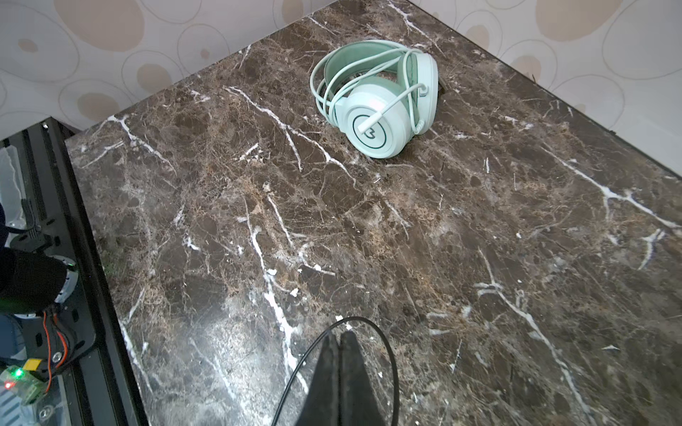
The separation between the fingertips and the mint-green headphones located at 377,134 measures 27.0 cm.
